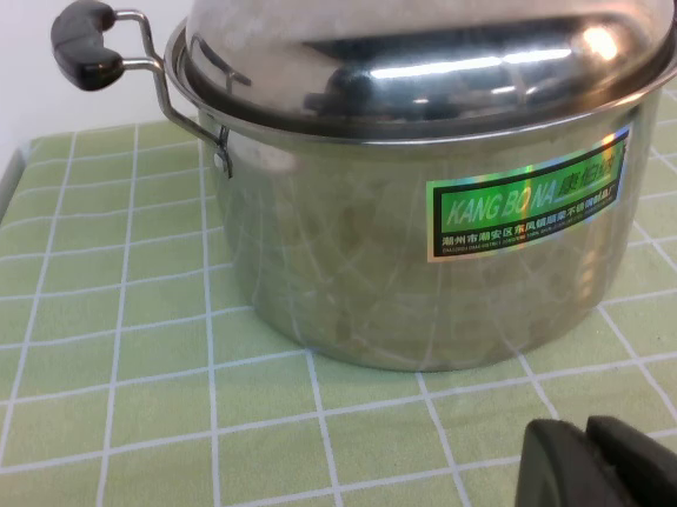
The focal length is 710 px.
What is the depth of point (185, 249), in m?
0.44
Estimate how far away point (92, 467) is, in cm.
31.7
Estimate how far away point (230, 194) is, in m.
0.33
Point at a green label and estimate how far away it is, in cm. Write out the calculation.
Position in the image: (530, 194)
Edges: (427, 227), (623, 171)
Size in the image = sqrt((623 - 427)**2 + (227 - 171)**2) = 204 px
Real size ~ 8.0 cm
Depth = focal length * real size / size in the image = 710 * 8.0 / 204 = 27.8 cm
